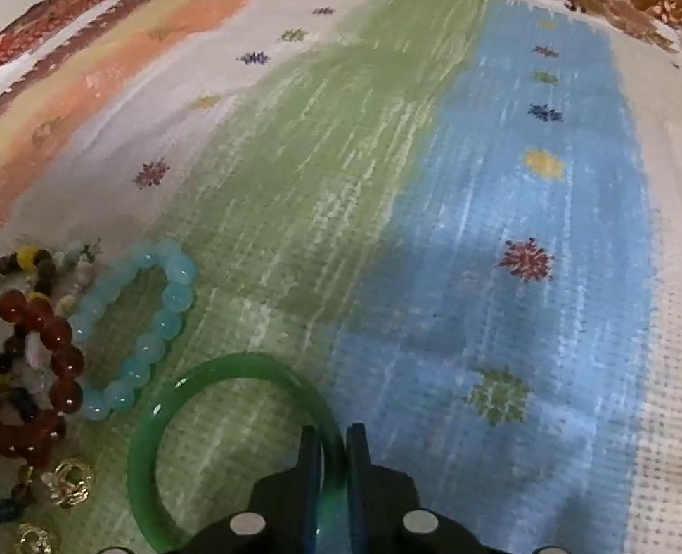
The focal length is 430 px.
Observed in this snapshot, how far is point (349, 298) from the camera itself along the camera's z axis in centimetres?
15.4

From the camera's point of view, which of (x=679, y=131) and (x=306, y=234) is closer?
(x=306, y=234)

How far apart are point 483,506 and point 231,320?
0.106 m

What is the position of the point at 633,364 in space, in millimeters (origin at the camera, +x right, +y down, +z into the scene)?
(109, 29, 131)

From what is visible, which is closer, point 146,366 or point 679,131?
point 146,366

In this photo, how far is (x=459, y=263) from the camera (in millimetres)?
161

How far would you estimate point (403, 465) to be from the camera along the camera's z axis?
119 millimetres

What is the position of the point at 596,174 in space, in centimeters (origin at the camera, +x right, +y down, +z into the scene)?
(13.0, -5.7, 19.0)

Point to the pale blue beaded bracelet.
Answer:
(161, 321)

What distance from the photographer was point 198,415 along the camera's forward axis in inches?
5.23

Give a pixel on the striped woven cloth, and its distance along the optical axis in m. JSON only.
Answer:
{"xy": [546, 232], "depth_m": 0.168}

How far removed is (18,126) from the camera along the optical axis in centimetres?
27.7

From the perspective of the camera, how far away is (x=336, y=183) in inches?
7.46

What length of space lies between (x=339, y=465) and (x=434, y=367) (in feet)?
0.150

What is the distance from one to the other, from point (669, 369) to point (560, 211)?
83mm

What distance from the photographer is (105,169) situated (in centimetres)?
21.5

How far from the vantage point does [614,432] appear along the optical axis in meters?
0.118

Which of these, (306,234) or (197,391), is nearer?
(197,391)

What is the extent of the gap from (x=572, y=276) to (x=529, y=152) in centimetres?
7.7
